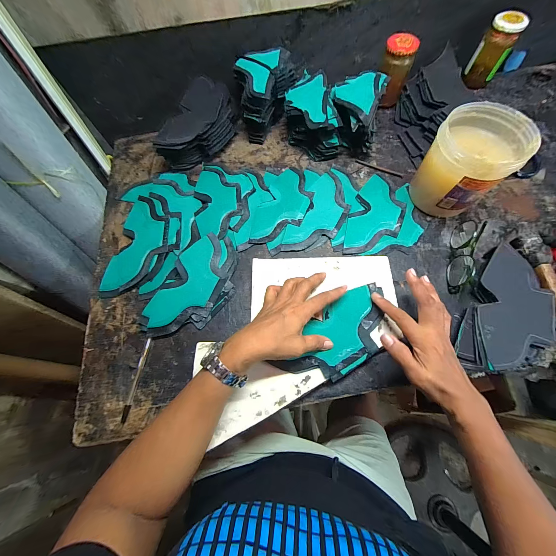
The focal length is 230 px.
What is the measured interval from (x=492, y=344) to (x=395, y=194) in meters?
0.29

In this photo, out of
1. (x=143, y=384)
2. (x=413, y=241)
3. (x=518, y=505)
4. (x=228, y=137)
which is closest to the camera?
(x=518, y=505)

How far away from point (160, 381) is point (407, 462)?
100.8 cm

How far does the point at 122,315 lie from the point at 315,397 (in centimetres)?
33.0

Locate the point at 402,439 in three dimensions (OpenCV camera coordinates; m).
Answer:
(0.486, 0.635, 0.917)

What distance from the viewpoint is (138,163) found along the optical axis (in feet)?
1.73

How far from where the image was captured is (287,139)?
1.716 ft

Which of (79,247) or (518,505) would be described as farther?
(79,247)

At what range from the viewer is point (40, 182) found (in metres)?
0.39

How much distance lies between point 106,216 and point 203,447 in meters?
0.46

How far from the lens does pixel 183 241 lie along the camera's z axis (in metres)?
0.42

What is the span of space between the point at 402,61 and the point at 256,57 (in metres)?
0.29

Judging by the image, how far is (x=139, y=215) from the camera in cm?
45.2

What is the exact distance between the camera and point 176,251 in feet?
1.37

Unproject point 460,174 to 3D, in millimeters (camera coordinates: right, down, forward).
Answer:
(265, -150, 338)

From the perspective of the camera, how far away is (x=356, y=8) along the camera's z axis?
0.45m

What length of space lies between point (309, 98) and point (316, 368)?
0.49 metres

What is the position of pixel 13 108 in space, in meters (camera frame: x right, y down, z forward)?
(-0.377, -0.242, 0.333)

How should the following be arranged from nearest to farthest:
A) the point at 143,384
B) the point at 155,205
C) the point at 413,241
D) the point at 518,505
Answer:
the point at 518,505
the point at 143,384
the point at 413,241
the point at 155,205

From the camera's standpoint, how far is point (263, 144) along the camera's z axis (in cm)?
52.6

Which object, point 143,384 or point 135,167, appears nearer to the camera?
point 143,384

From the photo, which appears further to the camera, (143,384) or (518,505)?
(143,384)

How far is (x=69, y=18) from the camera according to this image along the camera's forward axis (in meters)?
0.42
